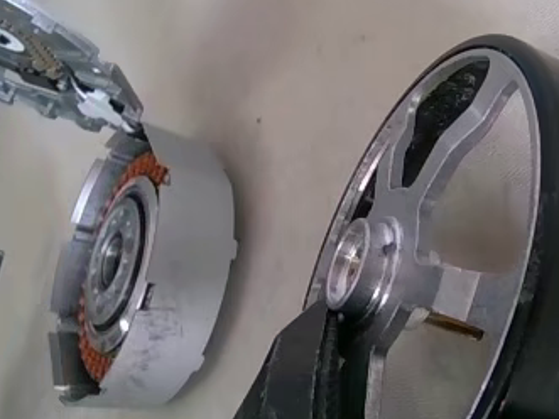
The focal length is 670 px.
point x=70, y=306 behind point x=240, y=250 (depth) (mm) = 38
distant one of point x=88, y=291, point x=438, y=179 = point x=88, y=291
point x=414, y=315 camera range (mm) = 91
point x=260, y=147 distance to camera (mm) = 214
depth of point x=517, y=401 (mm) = 59
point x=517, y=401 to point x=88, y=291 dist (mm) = 191
